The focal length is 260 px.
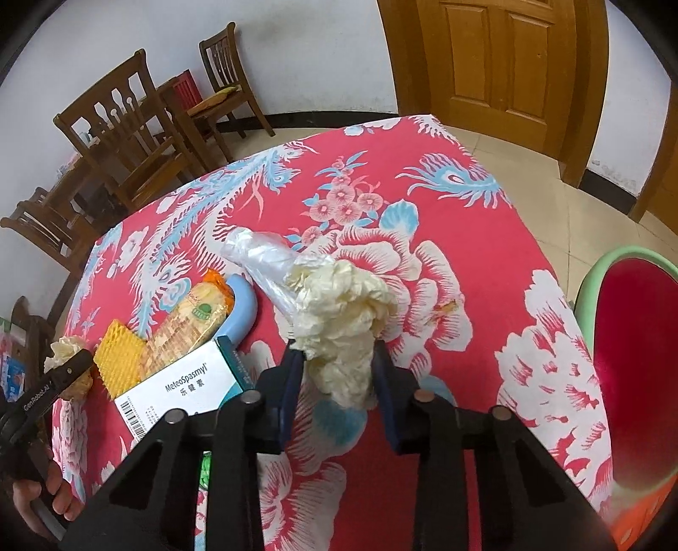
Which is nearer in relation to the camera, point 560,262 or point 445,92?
point 560,262

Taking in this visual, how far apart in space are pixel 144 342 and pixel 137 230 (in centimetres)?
20.7

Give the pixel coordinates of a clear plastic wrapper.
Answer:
(262,259)

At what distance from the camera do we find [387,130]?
25.2 cm

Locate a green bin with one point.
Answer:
(609, 271)

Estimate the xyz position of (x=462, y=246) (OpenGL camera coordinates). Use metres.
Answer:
(0.080, 0.022, -0.151)

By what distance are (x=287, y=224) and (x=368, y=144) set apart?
4.96 inches

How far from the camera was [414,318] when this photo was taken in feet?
0.441

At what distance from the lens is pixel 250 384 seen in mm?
114

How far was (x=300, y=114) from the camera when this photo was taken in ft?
4.726

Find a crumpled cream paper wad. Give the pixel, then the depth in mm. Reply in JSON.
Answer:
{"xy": [343, 321], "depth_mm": 103}

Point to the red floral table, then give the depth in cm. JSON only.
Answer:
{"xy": [487, 262], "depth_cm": 14.1}

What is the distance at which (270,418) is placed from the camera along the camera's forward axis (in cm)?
7.1

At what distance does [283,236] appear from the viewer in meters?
0.192

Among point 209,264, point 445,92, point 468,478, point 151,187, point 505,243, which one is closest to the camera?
point 468,478

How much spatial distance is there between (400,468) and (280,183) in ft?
0.795

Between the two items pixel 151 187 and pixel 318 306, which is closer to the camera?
pixel 318 306

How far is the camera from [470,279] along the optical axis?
0.138 meters

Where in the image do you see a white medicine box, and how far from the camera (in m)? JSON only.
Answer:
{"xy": [182, 390], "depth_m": 0.104}

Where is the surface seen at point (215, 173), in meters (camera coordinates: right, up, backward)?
(-0.156, 0.139, -0.291)

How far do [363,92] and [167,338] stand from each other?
1.450m

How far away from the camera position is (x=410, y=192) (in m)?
0.187

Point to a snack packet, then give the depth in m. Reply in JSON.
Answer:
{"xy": [191, 326], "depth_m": 0.141}
